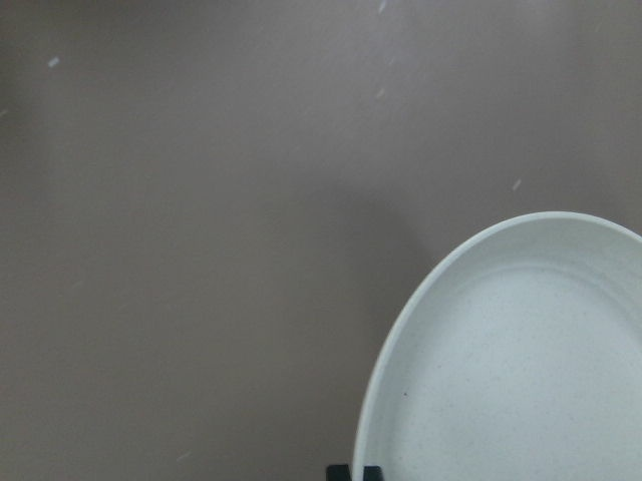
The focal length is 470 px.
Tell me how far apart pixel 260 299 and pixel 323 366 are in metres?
0.052

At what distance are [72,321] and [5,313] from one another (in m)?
0.029

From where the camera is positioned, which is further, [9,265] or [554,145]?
[554,145]

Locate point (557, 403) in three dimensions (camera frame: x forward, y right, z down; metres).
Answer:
(0.198, 0.100, 0.068)

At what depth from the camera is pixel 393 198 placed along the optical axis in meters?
0.294

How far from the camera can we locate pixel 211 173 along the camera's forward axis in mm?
257

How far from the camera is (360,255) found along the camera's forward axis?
281 millimetres

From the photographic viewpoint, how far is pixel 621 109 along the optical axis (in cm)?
37.3

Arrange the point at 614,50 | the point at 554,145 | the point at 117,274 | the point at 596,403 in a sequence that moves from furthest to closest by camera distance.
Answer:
the point at 614,50, the point at 554,145, the point at 117,274, the point at 596,403

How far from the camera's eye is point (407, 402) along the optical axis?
17.8cm

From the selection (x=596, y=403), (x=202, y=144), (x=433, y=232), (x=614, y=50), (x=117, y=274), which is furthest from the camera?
(x=614, y=50)

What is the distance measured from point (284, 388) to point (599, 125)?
0.311 metres

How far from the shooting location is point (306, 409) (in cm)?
25.7

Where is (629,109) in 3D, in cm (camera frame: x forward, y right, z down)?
(37.7, 25.0, -10.8)

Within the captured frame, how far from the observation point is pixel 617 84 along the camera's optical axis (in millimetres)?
376

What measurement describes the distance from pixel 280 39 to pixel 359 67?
0.053 m

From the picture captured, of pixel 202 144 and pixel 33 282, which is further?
pixel 202 144

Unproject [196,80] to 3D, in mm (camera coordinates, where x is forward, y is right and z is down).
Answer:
(261, -70, -91)

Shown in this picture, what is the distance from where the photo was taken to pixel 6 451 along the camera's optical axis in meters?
0.208

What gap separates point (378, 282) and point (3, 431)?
202 mm

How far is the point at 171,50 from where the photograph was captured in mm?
259

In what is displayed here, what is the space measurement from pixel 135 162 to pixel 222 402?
0.436 feet

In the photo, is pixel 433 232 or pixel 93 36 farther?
pixel 433 232
